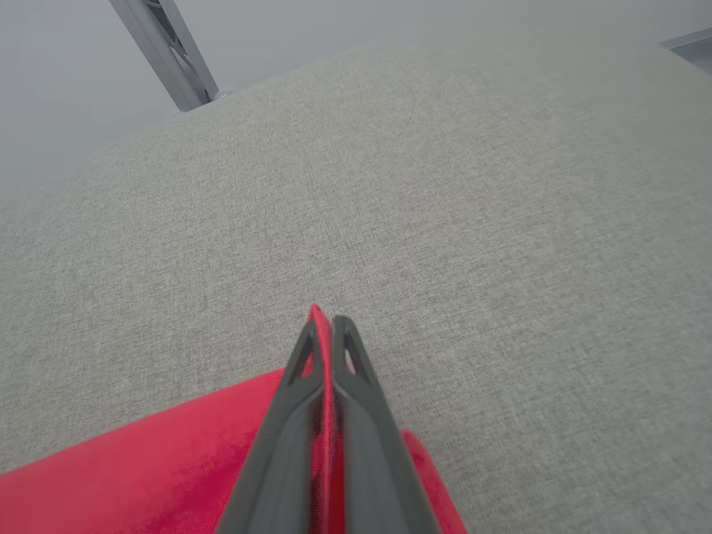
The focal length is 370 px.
[request] How far from the camera would you say point column 557, row 516 is in cm? Reply in plain English.
[reply] 10.9 cm from the camera.
[request] depth from camera for point column 598, row 80
Report lengths in cm. Reply in plain English.
[reply] Roughly 22.0 cm.
[request] Can you see whether point column 485, row 512 or point column 531, row 190 is farther from the camera? Reply in plain English.
[reply] Point column 531, row 190 is further away.
[request] Point column 693, row 512 — depth in cm? Reply in plain English.
[reply] The depth is 10.6 cm.
[request] Would you say point column 553, row 311 sits under 20 cm away from the camera?
[reply] Yep
[request] What's the depth to point column 193, row 50 in cm? Reply in plain English.
[reply] The camera is 50.6 cm from point column 193, row 50.
